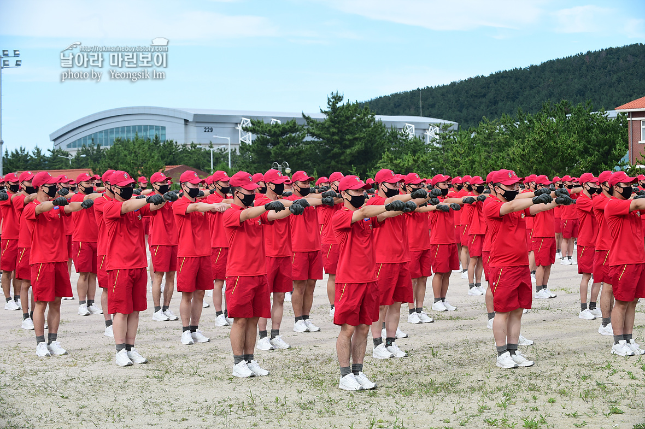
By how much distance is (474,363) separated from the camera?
292 inches

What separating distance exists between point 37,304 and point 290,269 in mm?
3264

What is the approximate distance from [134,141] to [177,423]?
6118cm

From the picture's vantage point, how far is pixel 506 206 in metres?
7.01

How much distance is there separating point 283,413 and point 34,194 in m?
4.54

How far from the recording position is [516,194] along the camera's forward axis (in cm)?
764

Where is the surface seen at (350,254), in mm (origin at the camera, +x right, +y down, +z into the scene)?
(284, 409, 6461)

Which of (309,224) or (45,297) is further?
(309,224)

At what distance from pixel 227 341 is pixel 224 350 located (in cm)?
54

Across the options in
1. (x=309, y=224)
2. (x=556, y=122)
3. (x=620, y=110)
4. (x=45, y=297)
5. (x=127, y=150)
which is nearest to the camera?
(x=45, y=297)

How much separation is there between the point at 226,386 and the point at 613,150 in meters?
26.3

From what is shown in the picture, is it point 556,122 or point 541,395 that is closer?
point 541,395

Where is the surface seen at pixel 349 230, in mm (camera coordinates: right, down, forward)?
(266, 165, 6426)

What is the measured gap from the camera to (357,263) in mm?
6426

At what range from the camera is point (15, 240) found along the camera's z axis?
35.0ft

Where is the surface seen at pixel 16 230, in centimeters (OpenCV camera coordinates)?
(-509, 26, 1063)

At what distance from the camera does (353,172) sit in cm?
4325

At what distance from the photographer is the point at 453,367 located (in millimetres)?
7270

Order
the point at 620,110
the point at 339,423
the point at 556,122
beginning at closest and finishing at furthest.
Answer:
the point at 339,423
the point at 556,122
the point at 620,110

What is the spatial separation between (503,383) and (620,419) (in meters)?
1.35

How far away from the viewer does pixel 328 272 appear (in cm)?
1071

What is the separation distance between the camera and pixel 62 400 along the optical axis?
625 cm
